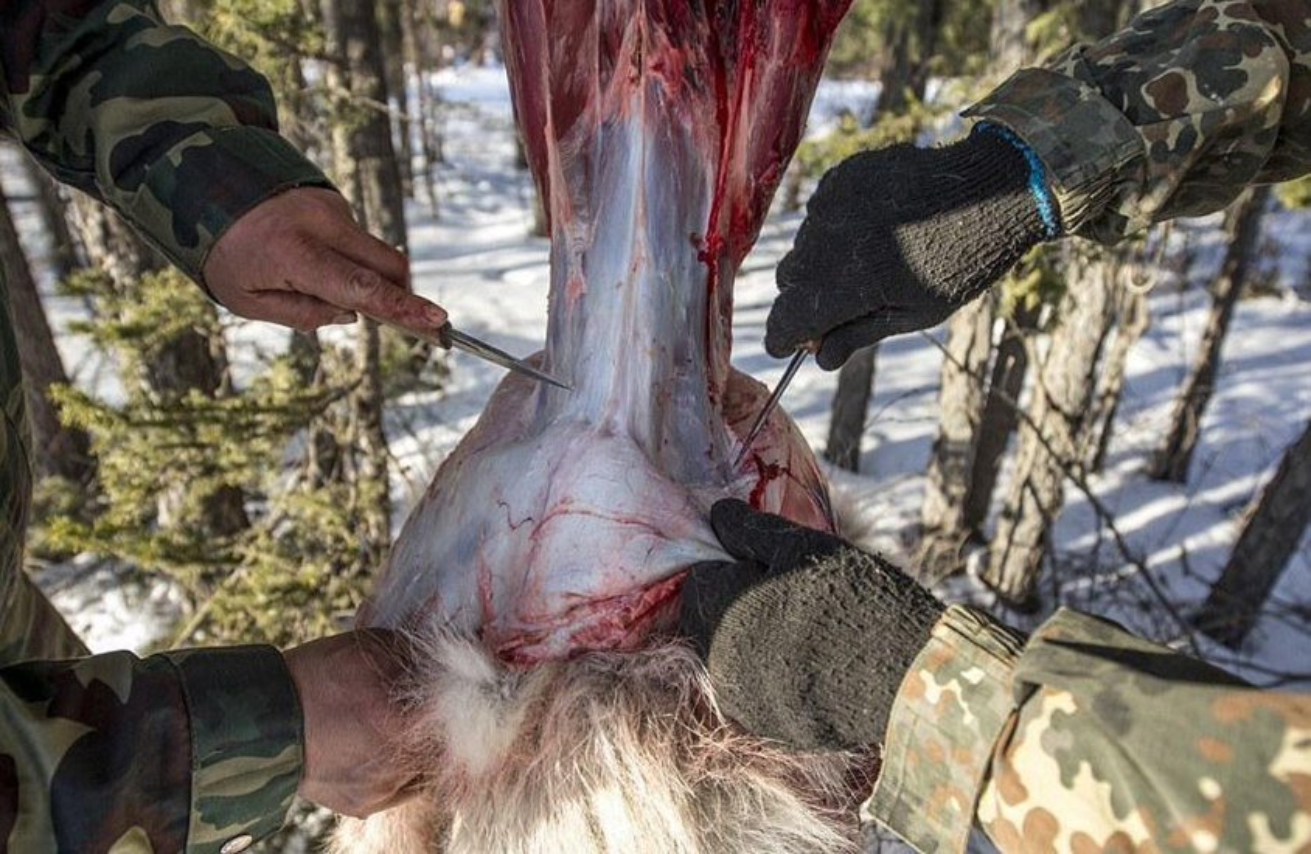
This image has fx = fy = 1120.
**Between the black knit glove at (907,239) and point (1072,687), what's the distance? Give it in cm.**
About 25.4cm apart.

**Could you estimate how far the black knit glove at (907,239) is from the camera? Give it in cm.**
The depth is 54.7cm.

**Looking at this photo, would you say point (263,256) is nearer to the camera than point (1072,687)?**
nope

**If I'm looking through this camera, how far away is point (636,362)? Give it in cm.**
Depth: 50.9cm.

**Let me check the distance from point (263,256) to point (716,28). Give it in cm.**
That's roughly 23.0cm.

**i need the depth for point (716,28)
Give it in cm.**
About 48.1cm.

